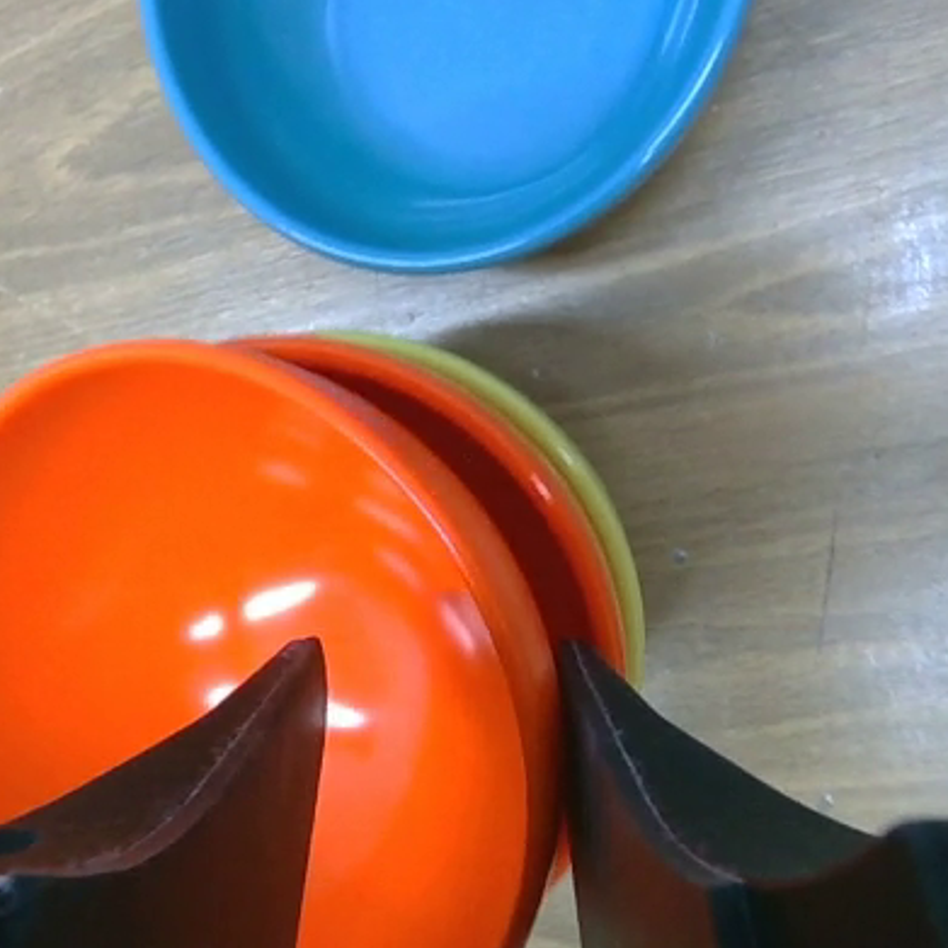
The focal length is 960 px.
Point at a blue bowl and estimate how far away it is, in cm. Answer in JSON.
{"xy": [423, 71], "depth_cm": 20.7}
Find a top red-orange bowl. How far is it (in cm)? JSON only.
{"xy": [180, 655], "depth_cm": 18.4}
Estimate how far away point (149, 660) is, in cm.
18.2
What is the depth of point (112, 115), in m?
0.237
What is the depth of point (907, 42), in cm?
18.5
